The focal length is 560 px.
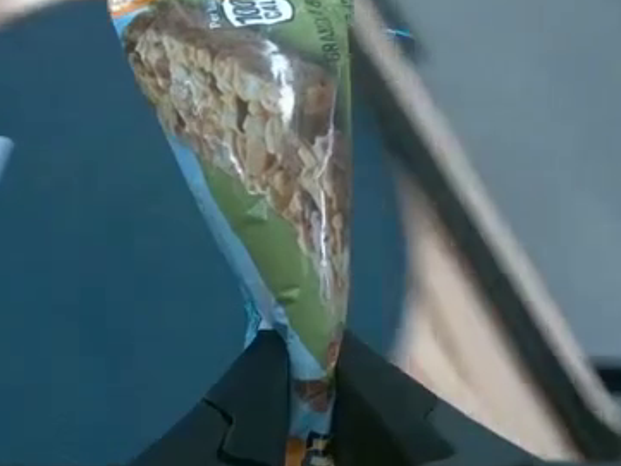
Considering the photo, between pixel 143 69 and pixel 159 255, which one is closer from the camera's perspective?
pixel 143 69

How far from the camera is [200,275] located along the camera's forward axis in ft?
1.24

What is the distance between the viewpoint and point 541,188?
1499mm

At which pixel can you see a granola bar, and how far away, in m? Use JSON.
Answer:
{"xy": [262, 148], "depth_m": 0.089}

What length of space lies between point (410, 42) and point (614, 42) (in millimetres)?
608

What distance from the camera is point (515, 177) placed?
148.5 centimetres

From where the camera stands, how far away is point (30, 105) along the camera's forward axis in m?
0.37

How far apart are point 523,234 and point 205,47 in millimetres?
1473

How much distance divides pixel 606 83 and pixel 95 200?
63.39 inches

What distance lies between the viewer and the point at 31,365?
1.105 feet

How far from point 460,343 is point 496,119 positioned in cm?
119.8

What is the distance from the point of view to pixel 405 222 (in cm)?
42.8

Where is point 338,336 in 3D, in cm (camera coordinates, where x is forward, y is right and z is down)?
(9.3, 0.4, 1.7)

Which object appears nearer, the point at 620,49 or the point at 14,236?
the point at 14,236

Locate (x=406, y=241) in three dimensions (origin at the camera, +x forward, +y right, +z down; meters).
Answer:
(0.427, 0.070, 0.007)

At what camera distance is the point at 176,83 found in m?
0.09

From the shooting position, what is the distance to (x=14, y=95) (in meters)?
0.37

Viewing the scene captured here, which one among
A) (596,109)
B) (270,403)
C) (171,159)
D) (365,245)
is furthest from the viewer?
(596,109)
